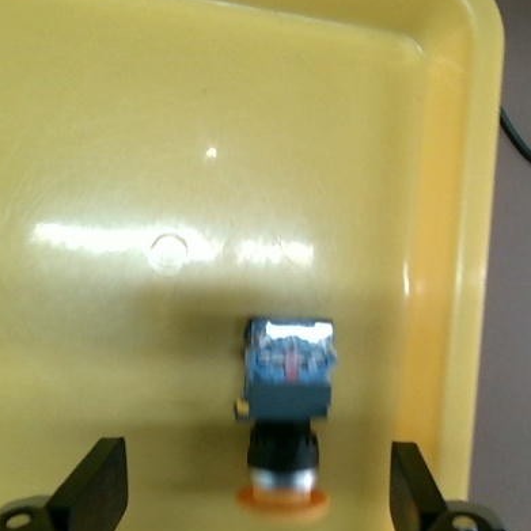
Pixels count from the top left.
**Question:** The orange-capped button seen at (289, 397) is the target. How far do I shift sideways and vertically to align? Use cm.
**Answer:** right: 0.8 cm, up: 0.5 cm

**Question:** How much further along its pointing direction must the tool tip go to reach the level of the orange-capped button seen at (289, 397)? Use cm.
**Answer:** 4.2 cm

